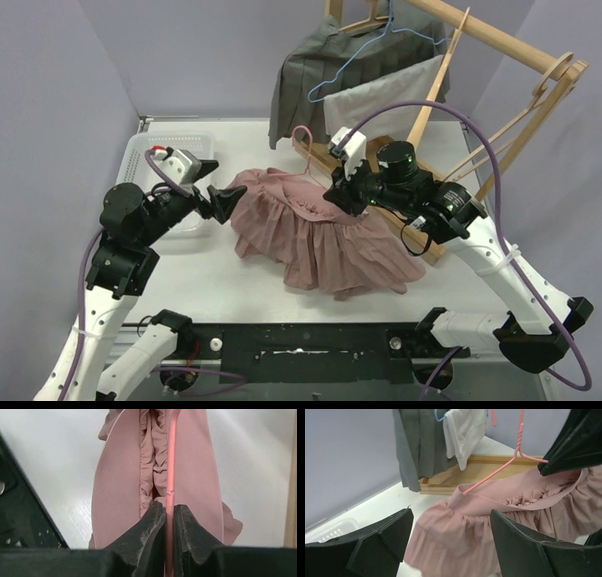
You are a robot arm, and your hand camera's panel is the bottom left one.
Question: What's the distance from my viewpoint to the spot at pixel (23, 542) in cm?
Answer: That's 49.3 centimetres.

Question: Please tell me the depth of the waistband @ (122, 471) as seen from the camera. Measure in cm.
Answer: 20.6 centimetres from the camera.

Question: Camera-to-spot at pixel (217, 463) range in cm?
Answer: Depth: 47.6 centimetres.

Question: Estimate, in the real 3D scene, the distance from the waistband @ (122, 471) to the spot at pixel (212, 543). Measure in cm.
Answer: Somewhere around 13.4 centimetres.

Question: From where this photo was taken, how far away is the spot at pixel (278, 488) in cm?
Answer: Looks like 45.5 centimetres.

Question: distance from the spot at pixel (217, 463) to the spot at pixel (278, 488) in cm?
Answer: They're about 12.8 centimetres apart.

Question: distance from camera to the spot at pixel (77, 463) in cm?
Answer: Around 50.9 centimetres.

Question: Checking: how far is the spot at pixel (77, 463) from the spot at pixel (73, 439) in cm?
Answer: Approximately 5.3 centimetres.

